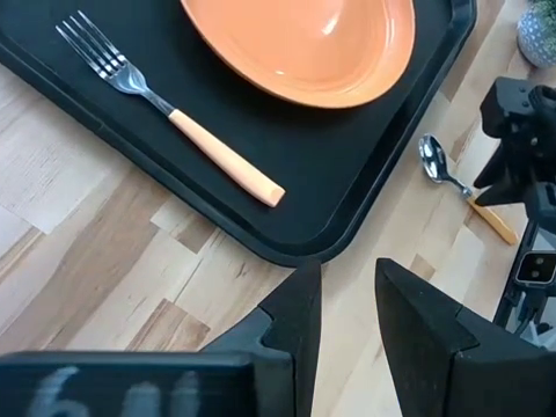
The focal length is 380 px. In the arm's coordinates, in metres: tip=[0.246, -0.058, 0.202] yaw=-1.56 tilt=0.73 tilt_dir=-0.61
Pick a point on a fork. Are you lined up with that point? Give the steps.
Fork: at (90, 44)
Going straight down, the gripper lands at: (207, 290)
Gap right in the picture ≈ -0.101 m
Gap up in the picture ≈ 0.183 m
Picture right, in the arm's axes = (cos(yaw), sin(yaw)) = (cos(-1.56), sin(-1.56)) = (0.011, -1.000)
Picture up, in the arm's axes = (-sin(yaw), cos(yaw)) = (1.000, 0.011)
Move = gap right × picture right + gap up × picture up = -0.101 × (0.011, -1.000) + 0.183 × (1.000, 0.011) = (0.182, 0.103) m
Target = tip + move = (0.246, -0.058) + (0.182, 0.103) = (0.428, 0.045) m
Length of the move = √(0.182² + 0.103²) = 0.209 m
Lined up (within 0.02 m)? 0.209 ≥ 0.02, so no
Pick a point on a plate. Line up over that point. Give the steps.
Plate: at (320, 51)
Going straight down, the gripper lands at: (207, 290)
Gap right in the picture ≈ 0.093 m
Gap up in the picture ≈ 0.234 m
Picture right, in the arm's axes = (cos(yaw), sin(yaw)) = (cos(-1.56), sin(-1.56)) = (0.011, -1.000)
Picture up, in the arm's axes = (-sin(yaw), cos(yaw)) = (1.000, 0.011)
Move = gap right × picture right + gap up × picture up = 0.093 × (0.011, -1.000) + 0.234 × (1.000, 0.011) = (0.235, -0.090) m
Target = tip + move = (0.246, -0.058) + (0.235, -0.090) = (0.481, -0.148) m
Length of the move = √(0.235² + (-0.090)²) = 0.252 m
Already lined up (within 0.02 m)? 0.252 ≥ 0.02, so no
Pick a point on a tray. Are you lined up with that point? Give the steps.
Tray: at (328, 151)
Going straight down, the gripper lands at: (207, 290)
Gap right in the picture ≈ 0.105 m
Gap up in the picture ≈ 0.133 m
Picture right, in the arm's axes = (cos(yaw), sin(yaw)) = (cos(-1.56), sin(-1.56)) = (0.011, -1.000)
Picture up, in the arm's axes = (-sin(yaw), cos(yaw)) = (1.000, 0.011)
Move = gap right × picture right + gap up × picture up = 0.105 × (0.011, -1.000) + 0.133 × (1.000, 0.011) = (0.134, -0.104) m
Target = tip + move = (0.246, -0.058) + (0.134, -0.104) = (0.380, -0.162) m
Length of the move = √(0.134² + (-0.104)²) = 0.170 m
Lined up (within 0.02 m)? 0.170 ≥ 0.02, so no
